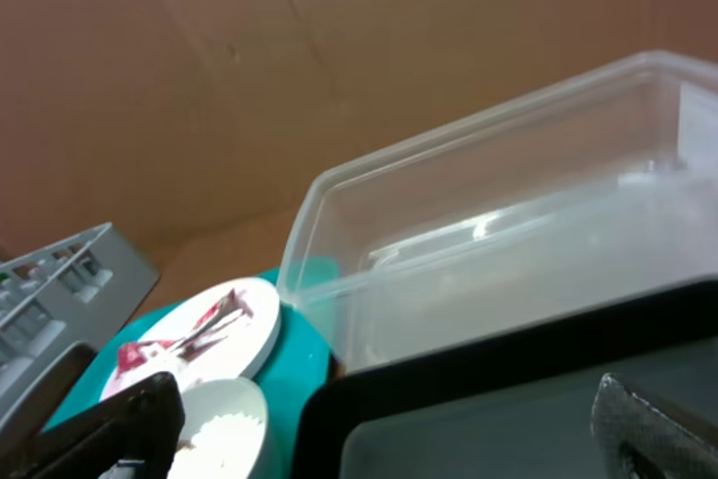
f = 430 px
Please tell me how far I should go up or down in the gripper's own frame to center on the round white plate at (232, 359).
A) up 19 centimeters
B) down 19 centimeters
B)
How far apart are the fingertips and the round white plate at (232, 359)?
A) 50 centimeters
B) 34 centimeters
B)
